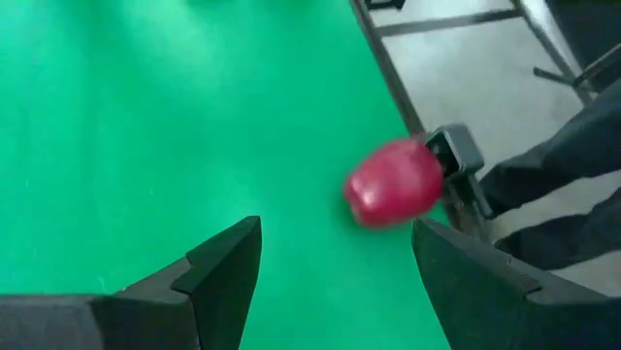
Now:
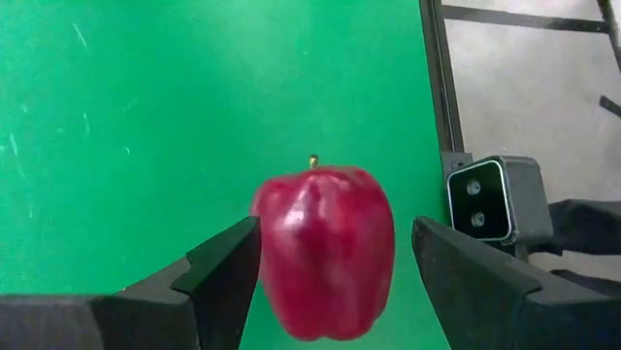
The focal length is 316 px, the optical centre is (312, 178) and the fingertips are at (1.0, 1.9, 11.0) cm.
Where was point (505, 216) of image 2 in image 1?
[456, 162]
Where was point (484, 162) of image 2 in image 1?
[436, 132]
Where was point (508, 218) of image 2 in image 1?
[459, 163]
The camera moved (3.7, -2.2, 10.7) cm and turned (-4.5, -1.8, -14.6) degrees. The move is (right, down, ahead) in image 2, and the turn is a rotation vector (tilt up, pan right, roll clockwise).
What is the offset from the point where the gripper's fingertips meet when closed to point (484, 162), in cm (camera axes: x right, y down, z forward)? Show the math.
In image 1: (436, 132)
Lens distortion: small
With the camera's turn undone = (436, 132) rotated by (4.5, 1.8, 14.6) degrees = (460, 141)
Shift in x = 460 − 484 = -24 px
Pixels from centre = 460 − 312 = 148 px
Depth = (focal length × move right − pixels from centre × move ahead) ÷ shift = (316 × 3.7 − 148 × 10.7) ÷ (-24) = (1169.2 − 1583.6) ÷ (-24) = -414.4 ÷ (-24) = 17.3 cm
Right of the camera = (x − centre x) × depth ÷ focal length = (484 − 312) × 17.3 ÷ 316 = 9.4 cm
Down from the camera = (y − centre y) × depth ÷ focal length = (162 − 178) × 17.3 ÷ 316 = -0.9 cm
Offset = (right, down, depth) − fingertips = (9.4, -0.9, 17.3) − (1.0, 1.9, 11.0) = (8.4, -2.8, 6.3) cm
Between the fingers? no
